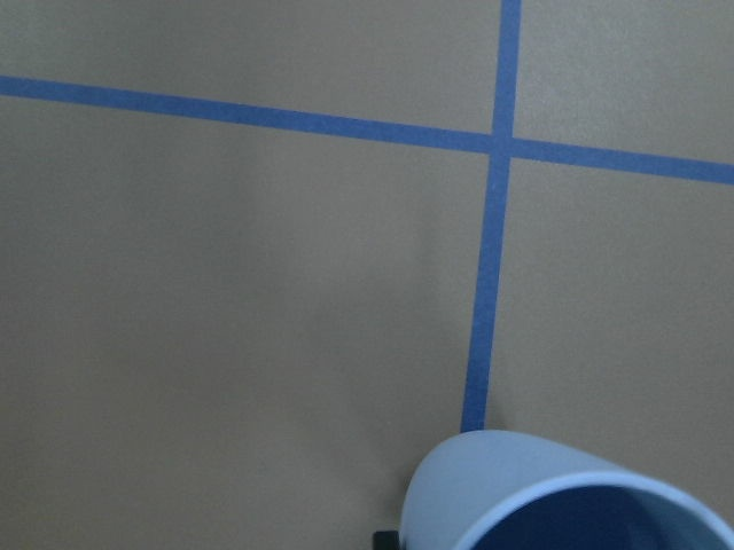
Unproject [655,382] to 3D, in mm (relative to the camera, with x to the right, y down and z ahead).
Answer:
(128, 46, 237)

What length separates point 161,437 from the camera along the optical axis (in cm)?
23.2

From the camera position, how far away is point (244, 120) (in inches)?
10.12

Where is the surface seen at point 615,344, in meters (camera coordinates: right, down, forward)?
(0.111, 0.030, 0.240)

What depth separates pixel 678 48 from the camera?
265 millimetres

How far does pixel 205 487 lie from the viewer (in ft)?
0.75

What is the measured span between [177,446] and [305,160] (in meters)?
0.14

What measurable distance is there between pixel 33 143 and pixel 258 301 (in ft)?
0.44

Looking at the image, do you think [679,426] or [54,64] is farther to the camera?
[54,64]

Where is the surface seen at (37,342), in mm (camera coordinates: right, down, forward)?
(-148, 29, 238)

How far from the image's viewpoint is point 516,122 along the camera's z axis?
0.26 m

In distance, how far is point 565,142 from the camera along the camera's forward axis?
0.26 metres

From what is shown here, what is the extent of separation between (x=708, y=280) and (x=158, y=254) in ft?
0.83

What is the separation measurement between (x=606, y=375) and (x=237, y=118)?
208 mm

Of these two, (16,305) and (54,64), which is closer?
(16,305)

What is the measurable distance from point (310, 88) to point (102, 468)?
0.20 m

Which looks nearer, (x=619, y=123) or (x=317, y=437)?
(x=317, y=437)

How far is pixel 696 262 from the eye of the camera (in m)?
0.25

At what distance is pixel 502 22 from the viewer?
0.875 feet

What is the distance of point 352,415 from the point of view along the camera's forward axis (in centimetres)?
23.4

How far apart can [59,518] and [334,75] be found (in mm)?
235
